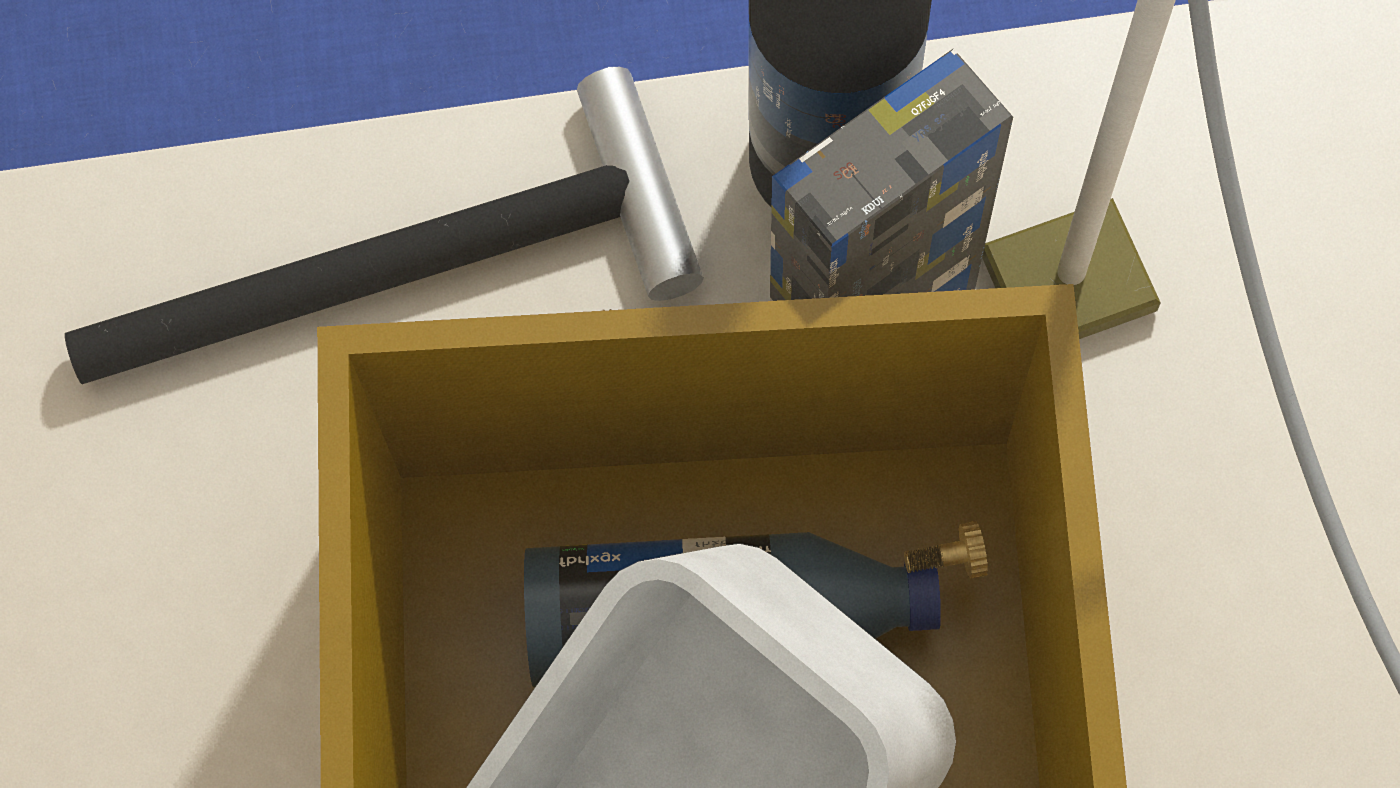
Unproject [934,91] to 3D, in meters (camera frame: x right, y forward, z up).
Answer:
(0.093, 1.054, 0.120)

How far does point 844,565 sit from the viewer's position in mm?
1135

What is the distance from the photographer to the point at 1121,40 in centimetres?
127.3

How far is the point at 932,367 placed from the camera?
3.609 feet

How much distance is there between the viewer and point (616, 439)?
1169 millimetres

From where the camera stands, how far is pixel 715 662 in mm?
1047

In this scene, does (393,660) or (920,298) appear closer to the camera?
(920,298)

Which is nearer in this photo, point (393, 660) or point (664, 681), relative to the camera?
point (664, 681)

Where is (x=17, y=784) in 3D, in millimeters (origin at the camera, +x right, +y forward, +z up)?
(-300, 1166, -172)

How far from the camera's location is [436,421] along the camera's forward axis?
3.713 ft

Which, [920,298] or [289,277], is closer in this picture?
[920,298]

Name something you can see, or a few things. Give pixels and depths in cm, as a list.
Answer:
- bolt (953, 553): 113.6 cm
- box (894, 193): 104.0 cm

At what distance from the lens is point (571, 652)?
3.234 feet

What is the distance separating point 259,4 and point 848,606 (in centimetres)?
130.2

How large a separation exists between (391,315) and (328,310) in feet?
0.097

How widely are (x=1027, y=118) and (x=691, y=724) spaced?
0.371 m

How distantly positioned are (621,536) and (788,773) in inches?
7.59

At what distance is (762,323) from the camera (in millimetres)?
1048
